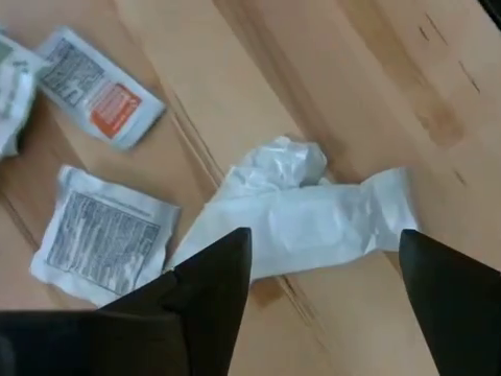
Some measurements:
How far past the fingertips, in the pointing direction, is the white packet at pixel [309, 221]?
About 0.028 m along the axis.
